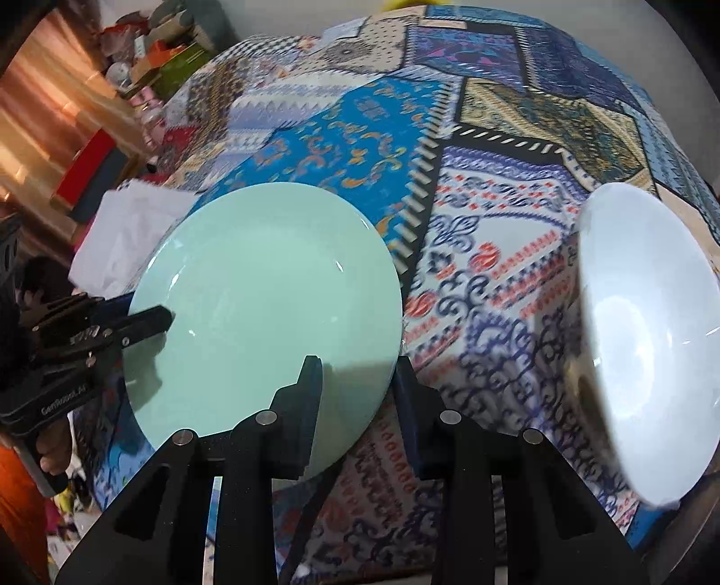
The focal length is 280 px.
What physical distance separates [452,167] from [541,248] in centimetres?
7.7

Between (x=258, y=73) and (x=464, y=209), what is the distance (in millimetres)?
686

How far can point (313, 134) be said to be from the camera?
0.637 feet

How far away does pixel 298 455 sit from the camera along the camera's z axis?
0.215ft

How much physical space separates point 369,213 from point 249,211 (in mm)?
75

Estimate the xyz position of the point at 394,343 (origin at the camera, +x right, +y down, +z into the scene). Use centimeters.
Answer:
(1.8, 1.9, 11.8)

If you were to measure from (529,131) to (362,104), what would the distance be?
14.3 cm

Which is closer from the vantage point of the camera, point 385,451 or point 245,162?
point 385,451

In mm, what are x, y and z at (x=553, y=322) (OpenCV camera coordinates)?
(91, 11, 102)

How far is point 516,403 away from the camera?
93 mm

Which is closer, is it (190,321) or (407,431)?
(407,431)

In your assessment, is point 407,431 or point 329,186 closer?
point 407,431

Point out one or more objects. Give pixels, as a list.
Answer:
- white bowl [648, 342]

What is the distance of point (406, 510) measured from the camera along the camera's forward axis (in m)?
0.086

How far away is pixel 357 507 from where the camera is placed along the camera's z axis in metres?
0.093

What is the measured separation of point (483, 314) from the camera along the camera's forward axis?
0.112 meters

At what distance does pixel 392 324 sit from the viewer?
122 millimetres

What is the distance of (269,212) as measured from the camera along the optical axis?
0.157 meters
